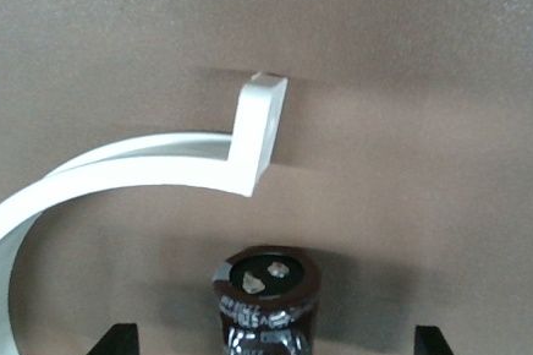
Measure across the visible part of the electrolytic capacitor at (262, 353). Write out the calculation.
Actual size ≈ 2.4 cm
Edges: (224, 353), (312, 353)
Apparent size = 312 − 224 = 88 px
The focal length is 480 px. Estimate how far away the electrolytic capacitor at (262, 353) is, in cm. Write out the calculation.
Distance from the camera = focal length × actual size ÷ apparent size = 480 × 2.4 ÷ 88 = 13.1 cm
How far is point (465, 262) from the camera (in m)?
0.143
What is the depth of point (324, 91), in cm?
12.6
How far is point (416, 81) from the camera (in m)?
0.123
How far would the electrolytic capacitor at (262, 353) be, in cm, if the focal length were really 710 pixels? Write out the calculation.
Distance from the camera = focal length × actual size ÷ apparent size = 710 × 2.4 ÷ 88 = 19.4 cm
